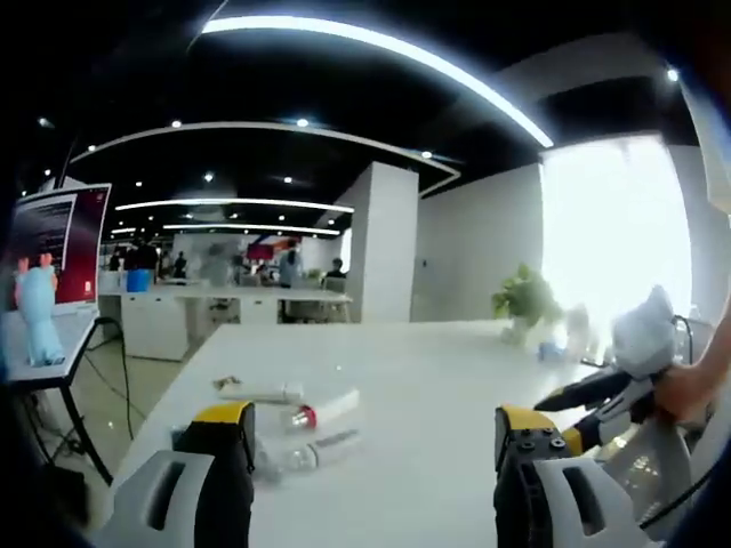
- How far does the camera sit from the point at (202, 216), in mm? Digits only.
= 4241
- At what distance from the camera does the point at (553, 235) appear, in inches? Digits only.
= 77.3
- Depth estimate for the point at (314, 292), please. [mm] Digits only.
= 3041
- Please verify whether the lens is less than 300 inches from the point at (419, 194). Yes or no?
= Yes.
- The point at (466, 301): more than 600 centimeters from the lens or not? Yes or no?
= No.
